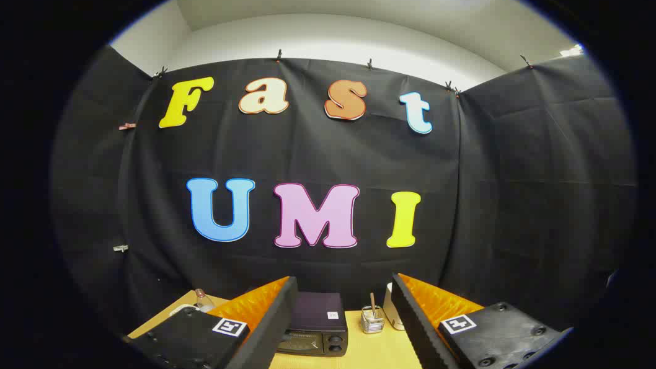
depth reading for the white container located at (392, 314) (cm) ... 59.1
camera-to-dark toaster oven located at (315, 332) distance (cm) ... 37.1
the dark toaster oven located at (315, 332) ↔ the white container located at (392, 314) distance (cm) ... 38.4
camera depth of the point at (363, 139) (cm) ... 91.3
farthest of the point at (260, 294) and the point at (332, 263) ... point at (332, 263)
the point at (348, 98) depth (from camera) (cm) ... 93.0
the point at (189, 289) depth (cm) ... 71.5
